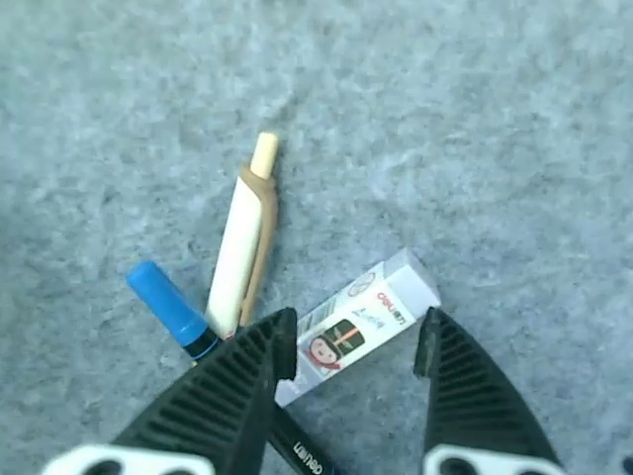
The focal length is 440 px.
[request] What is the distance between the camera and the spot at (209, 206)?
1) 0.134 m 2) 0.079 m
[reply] 1
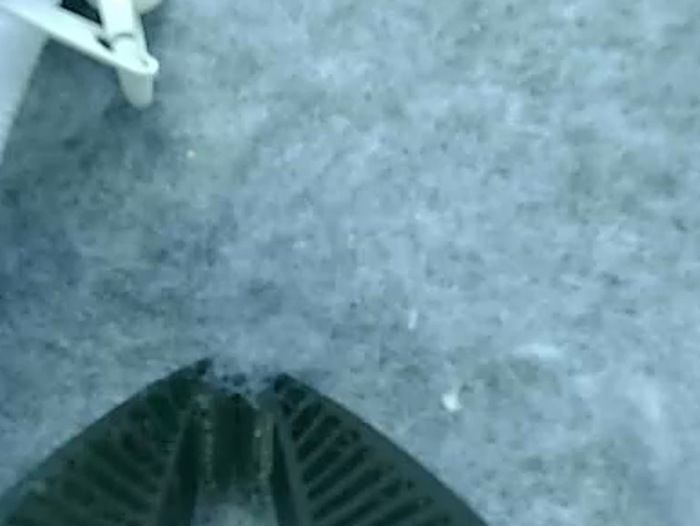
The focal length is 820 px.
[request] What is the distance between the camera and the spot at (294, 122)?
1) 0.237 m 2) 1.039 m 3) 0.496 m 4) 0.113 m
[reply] 4
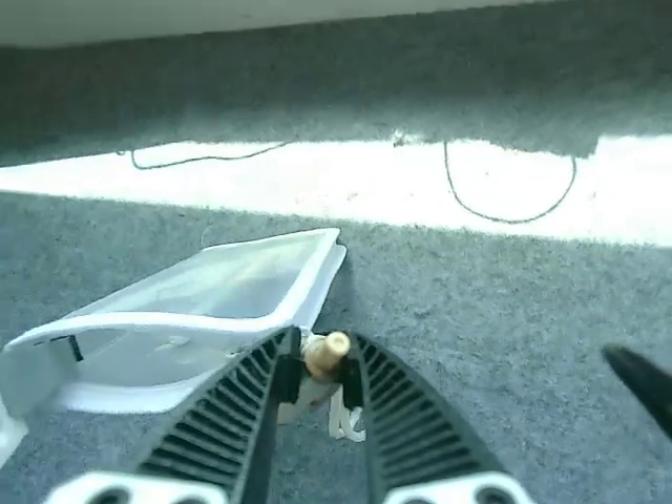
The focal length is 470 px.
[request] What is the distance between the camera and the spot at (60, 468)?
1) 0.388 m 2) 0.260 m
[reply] 1
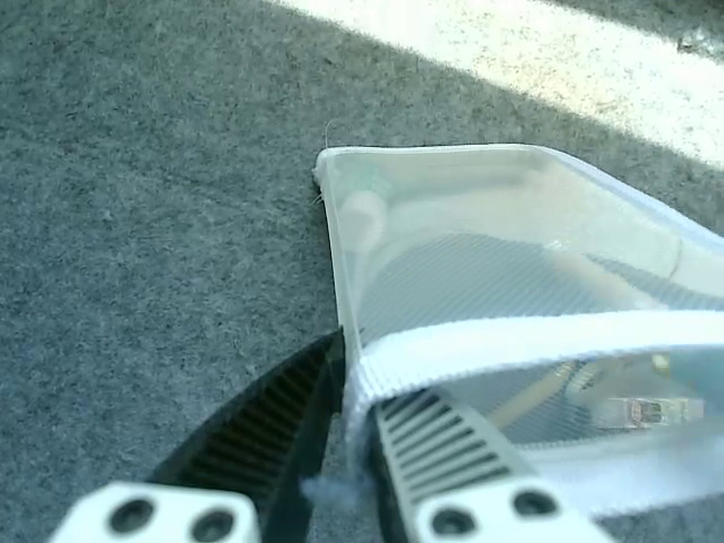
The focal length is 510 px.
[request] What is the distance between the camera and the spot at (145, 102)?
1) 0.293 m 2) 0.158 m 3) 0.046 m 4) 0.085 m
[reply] 1
